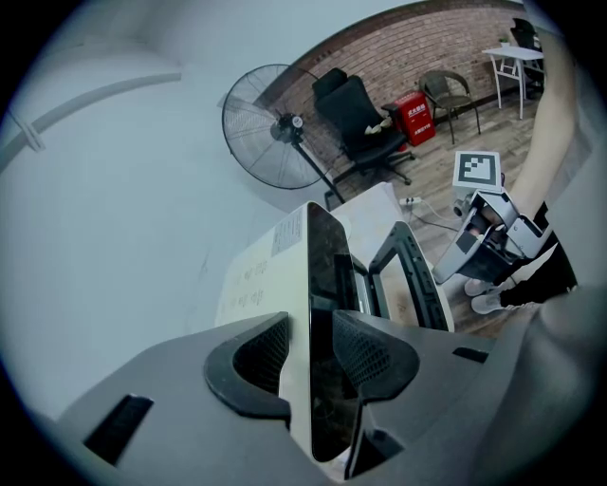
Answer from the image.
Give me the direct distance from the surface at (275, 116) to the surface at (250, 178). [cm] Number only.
41.2
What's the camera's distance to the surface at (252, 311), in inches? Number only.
5.4
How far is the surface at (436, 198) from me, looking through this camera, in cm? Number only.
88.3
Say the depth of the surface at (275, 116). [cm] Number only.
67.2
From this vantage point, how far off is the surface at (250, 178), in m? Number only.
0.838
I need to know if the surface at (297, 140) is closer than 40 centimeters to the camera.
no
